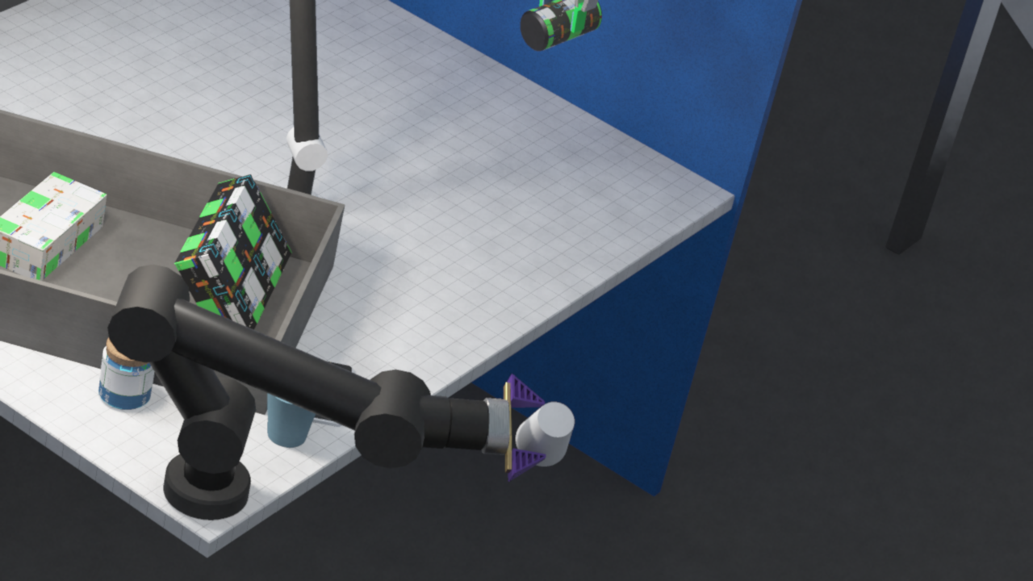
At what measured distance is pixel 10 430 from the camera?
497.2 centimetres

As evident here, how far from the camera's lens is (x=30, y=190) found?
4.402 metres

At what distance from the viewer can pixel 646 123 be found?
4.840m

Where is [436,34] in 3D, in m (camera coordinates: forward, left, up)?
(5.027, 0.143, 0.458)

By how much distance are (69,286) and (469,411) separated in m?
0.799

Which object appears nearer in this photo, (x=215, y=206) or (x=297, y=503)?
(x=215, y=206)

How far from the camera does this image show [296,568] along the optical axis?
15.828ft

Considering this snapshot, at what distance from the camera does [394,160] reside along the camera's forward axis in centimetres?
467.3

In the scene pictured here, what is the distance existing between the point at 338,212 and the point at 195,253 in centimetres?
28.4

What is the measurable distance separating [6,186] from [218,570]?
79.9cm

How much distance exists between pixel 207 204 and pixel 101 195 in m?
0.186

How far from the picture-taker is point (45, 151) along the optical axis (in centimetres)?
437.2

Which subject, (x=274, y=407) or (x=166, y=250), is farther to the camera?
(x=166, y=250)

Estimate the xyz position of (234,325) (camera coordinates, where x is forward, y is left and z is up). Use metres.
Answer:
(3.723, 0.373, -0.046)

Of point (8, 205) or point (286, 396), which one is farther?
point (8, 205)

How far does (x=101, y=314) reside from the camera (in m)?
4.027

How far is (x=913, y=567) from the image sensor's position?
514.5cm

